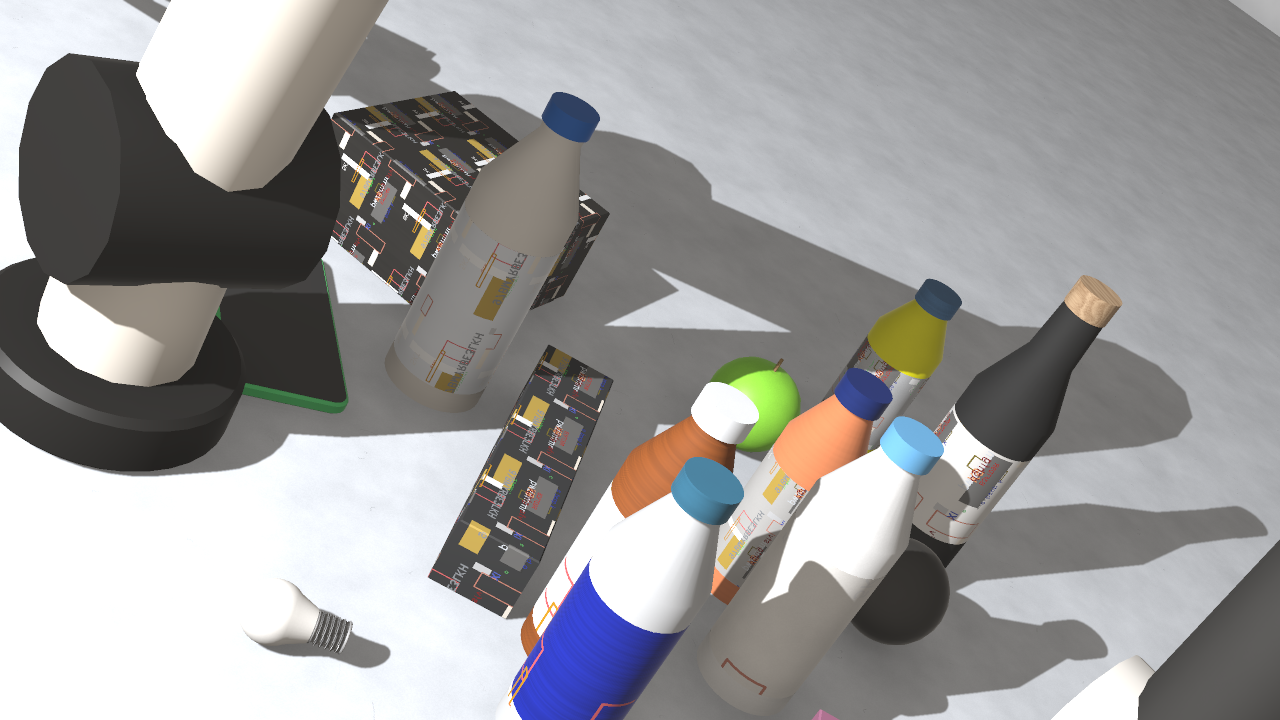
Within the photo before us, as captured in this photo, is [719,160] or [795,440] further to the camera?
[719,160]

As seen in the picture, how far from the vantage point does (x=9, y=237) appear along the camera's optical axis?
2.957ft

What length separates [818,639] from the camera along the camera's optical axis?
0.856 meters

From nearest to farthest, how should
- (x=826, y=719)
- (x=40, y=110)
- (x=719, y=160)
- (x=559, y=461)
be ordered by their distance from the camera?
1. (x=40, y=110)
2. (x=826, y=719)
3. (x=559, y=461)
4. (x=719, y=160)

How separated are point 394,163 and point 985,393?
400mm

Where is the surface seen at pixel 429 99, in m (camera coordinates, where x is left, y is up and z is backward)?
(0.146, 0.181, -1.117)

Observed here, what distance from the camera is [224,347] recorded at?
85.7 cm

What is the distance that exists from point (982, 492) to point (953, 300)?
0.150 m

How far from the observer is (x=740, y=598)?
875 millimetres

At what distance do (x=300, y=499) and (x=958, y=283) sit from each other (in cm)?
85.8

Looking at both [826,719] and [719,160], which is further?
[719,160]

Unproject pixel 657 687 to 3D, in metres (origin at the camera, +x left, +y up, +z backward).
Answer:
(-0.009, -0.176, -0.864)

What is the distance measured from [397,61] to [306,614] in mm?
690

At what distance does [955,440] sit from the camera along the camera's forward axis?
1.025 metres

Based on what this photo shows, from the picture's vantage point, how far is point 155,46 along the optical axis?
713mm

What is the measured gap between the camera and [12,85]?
1.024m

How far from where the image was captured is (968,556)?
1.136 meters

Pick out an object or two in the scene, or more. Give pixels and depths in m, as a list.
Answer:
- bottle [796,472]: 0.907 m
